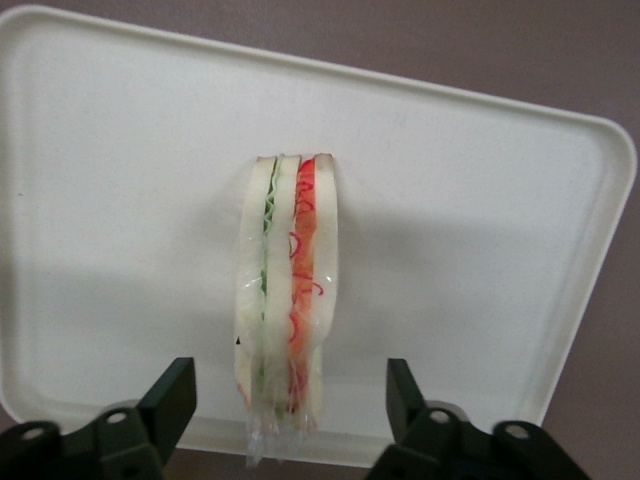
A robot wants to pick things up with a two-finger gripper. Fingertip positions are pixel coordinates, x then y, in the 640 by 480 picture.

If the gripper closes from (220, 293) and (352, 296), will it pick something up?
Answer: Yes

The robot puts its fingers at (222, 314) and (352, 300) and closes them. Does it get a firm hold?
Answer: Yes

